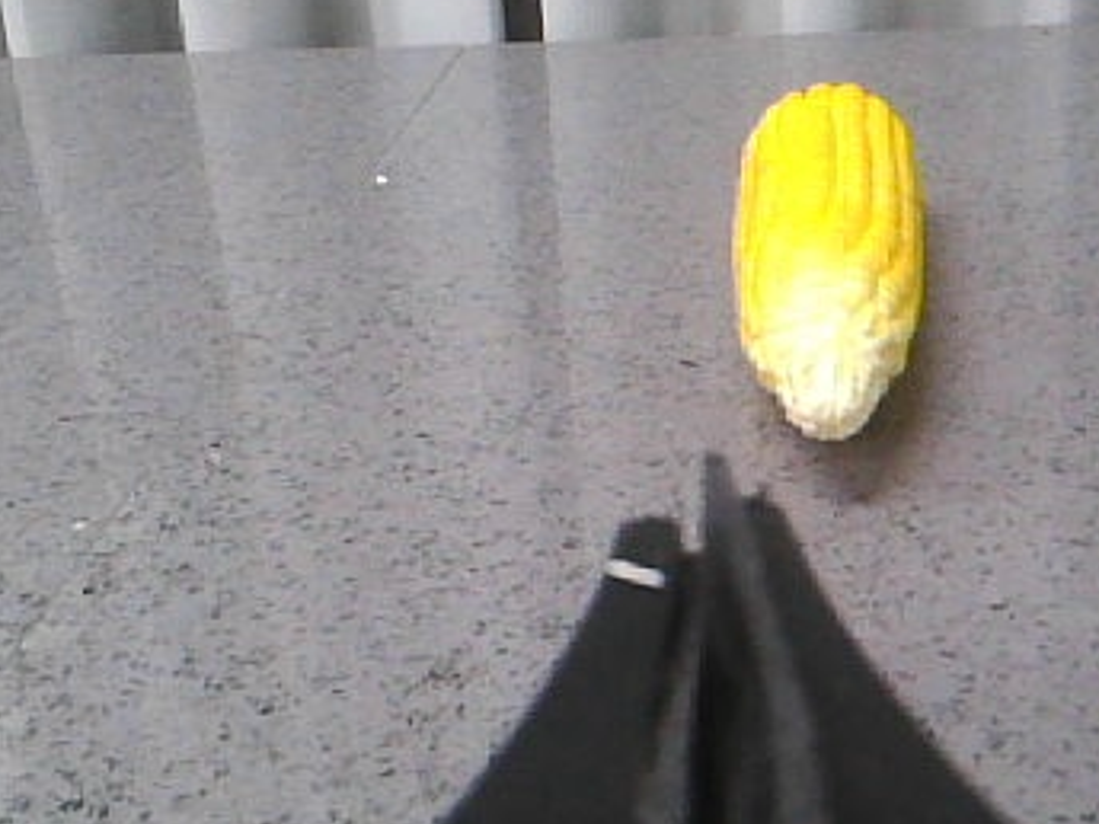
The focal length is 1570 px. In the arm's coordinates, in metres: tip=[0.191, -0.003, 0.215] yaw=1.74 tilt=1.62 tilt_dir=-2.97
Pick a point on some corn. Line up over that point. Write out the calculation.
Corn: pixel (835, 247)
Where the gripper would land: below the picture
Offset right in the picture ≈ 0.025 m
Offset up in the picture ≈ 0.245 m
Picture right, in the arm's axes = (cos(yaw), sin(yaw)) = (cos(1.74), sin(1.74)) = (-0.168, 0.986)
Picture up, in the arm's axes = (-sin(yaw), cos(yaw)) = (-0.986, -0.168)
Move = offset right × picture right + offset up × picture up = 0.025 × (-0.168, 0.986) + 0.245 × (-0.986, -0.168) = (-0.246, -0.017) m
Goal = tip + move = (0.191, -0.003) + (-0.246, -0.017) = (-0.055, -0.020) m
Length of the move = √((-0.246)² + (-0.017)²) = 0.247 m
Lined up before the move (within 0.02 m)? 0.247 ≥ 0.02, so no
